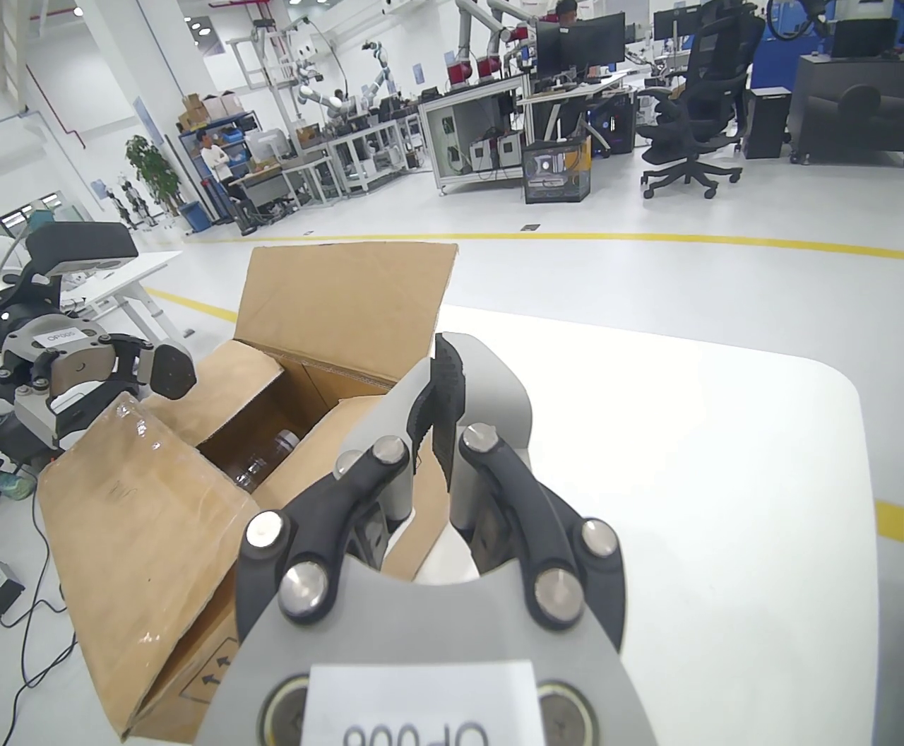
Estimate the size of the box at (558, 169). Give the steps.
Actual span ~ 45.0 cm
Opposite edges: (524, 171), (590, 169)
Span in pixels = sqrt((590 - 524)**2 + (171 - 169)**2) = 66 px
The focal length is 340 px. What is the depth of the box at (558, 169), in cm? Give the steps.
Depth = focal length * actual span / span in pixels = 340 * 45.0 / 66 = 231.8 cm
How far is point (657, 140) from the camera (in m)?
2.03
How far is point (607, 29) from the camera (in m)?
2.19
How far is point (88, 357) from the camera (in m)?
0.28
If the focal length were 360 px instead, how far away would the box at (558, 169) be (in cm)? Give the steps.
Depth = focal length * actual span / span in pixels = 360 * 45.0 / 66 = 245.5 cm
